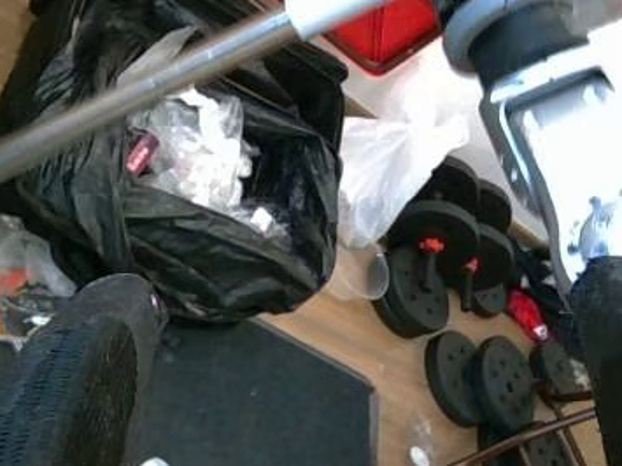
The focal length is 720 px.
How far is point [226, 338] located from point [93, 254] (inches)? Leave out the unit. -> 13.5
Distance from camera to point [226, 338]: does it exceed 20 inches? -> Yes.
What is the depth separation between point [156, 247] and point [288, 219], the farther of the two (inches)? Leave out the unit. -> 7.2
What's the distance to point [120, 20] from the camera position (inches)? Leave out the unit. -> 38.7
